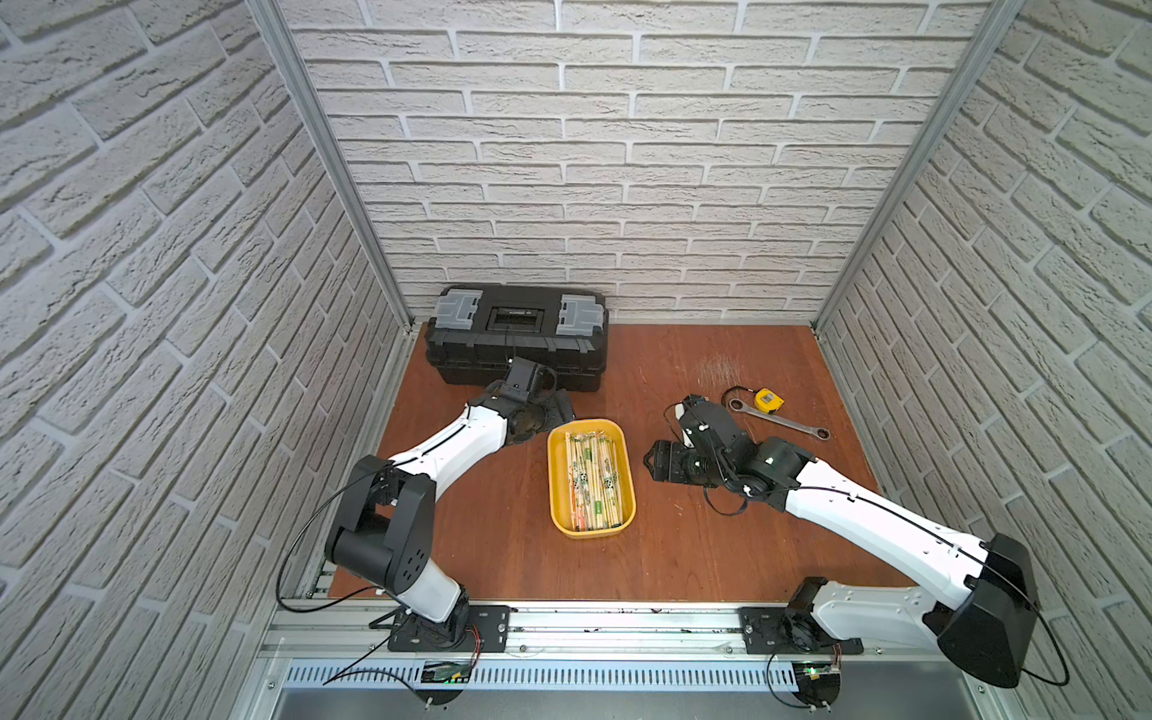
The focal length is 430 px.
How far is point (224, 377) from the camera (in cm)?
64.5
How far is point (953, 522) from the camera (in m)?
0.811
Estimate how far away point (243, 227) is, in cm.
67.6
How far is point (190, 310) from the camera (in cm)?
58.8
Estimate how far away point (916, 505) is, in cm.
90.4
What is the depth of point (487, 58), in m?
0.772
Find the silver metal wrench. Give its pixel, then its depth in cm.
(737, 404), 105.3 cm
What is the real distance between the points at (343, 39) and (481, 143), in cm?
26.9
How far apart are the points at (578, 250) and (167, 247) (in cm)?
75.5
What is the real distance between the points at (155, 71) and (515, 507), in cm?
84.0
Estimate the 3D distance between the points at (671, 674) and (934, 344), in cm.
78.6
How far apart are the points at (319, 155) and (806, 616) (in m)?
1.199
